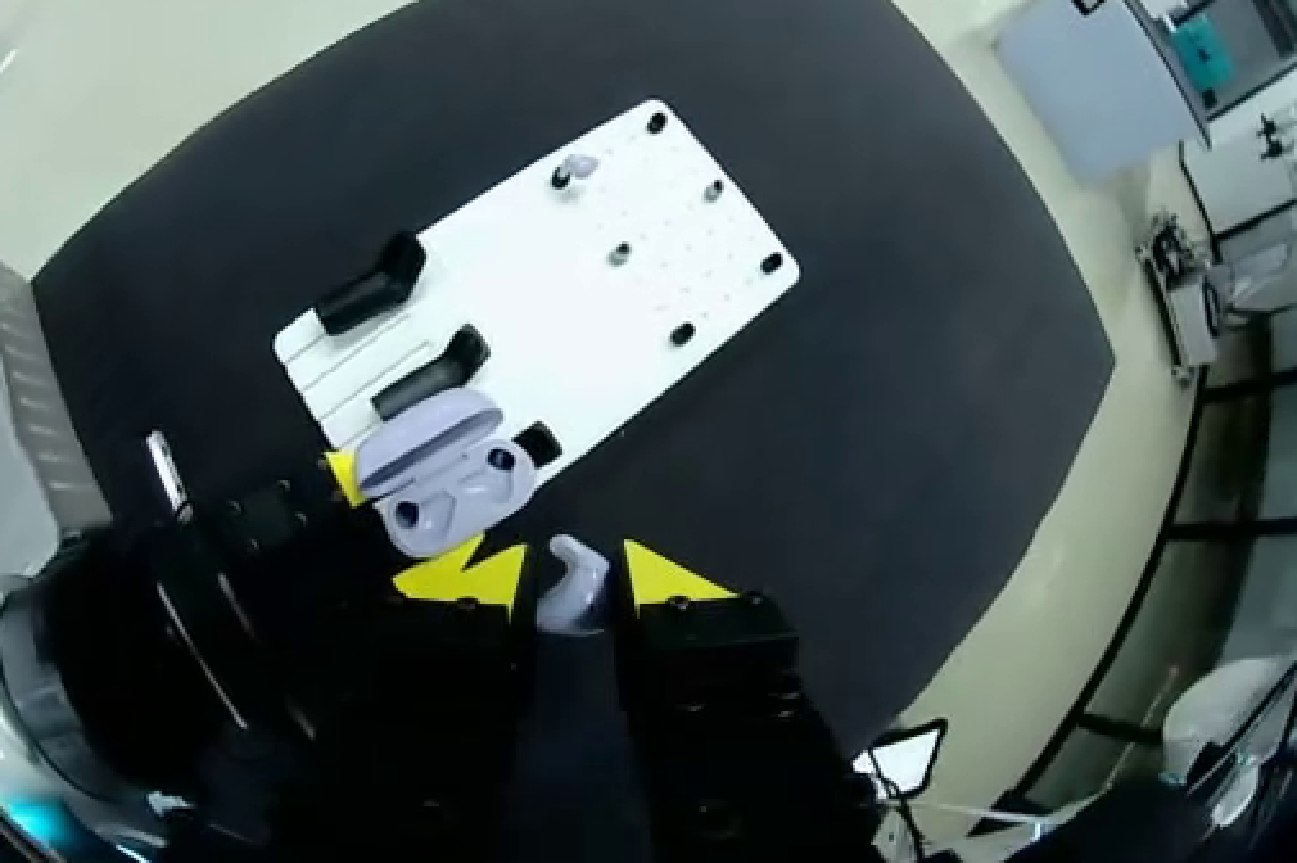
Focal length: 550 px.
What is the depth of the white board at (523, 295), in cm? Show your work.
Real size ≈ 15.6 cm
Endpoints: (464, 209), (615, 429)
Size in pixels = sqrt((615 - 464)^2 + (429 - 209)^2) = 267 px
Distance = focal length * real size / size in pixels = 550 * 15.6 / 267 = 32.1 cm
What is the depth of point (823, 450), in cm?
33.0
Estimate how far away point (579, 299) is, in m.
0.312
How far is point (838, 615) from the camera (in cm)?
31.3
